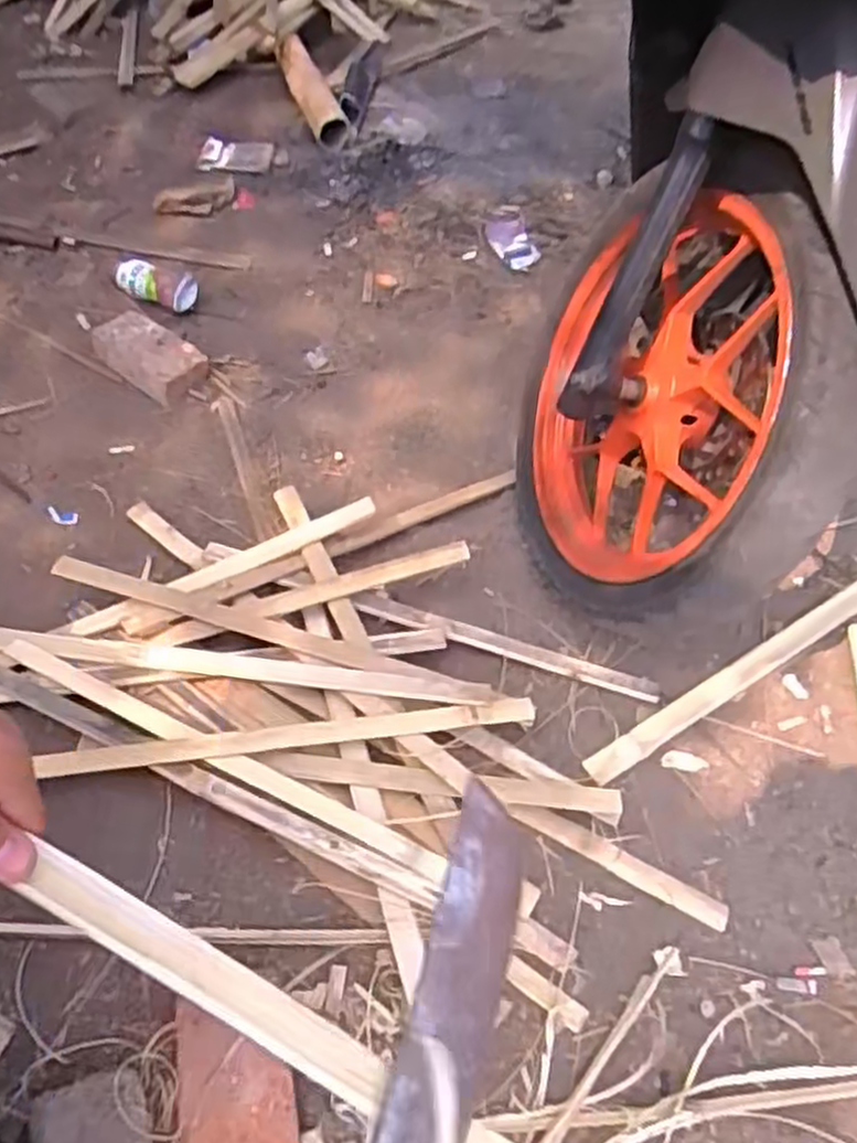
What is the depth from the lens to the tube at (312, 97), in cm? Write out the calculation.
Opposite edges: (281, 35), (339, 145)
Physical span across the view ≈ 22.0 cm
Apparent span = sqrt((339 - 281)^2 + (145 - 35)^2) = 124 px
Focal length ≈ 840 px
Depth = focal length * physical span / apparent span = 840 * 22.0 / 124 = 149.0 cm
